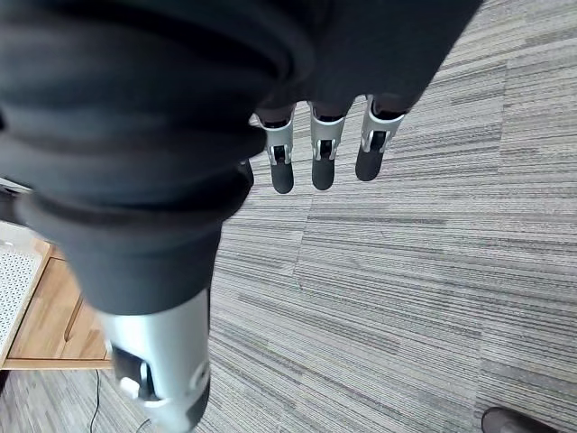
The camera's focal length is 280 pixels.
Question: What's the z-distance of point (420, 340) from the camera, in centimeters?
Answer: I'd estimate 51.7 centimeters.

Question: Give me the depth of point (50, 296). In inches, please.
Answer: The camera is 34.9 inches from point (50, 296).

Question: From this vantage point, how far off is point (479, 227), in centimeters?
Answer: About 51.6 centimeters from the camera.

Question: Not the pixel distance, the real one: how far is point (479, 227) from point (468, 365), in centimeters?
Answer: About 23.7 centimeters.

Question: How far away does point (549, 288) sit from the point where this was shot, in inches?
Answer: The depth is 17.1 inches.

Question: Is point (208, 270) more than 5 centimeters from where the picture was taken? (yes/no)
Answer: yes

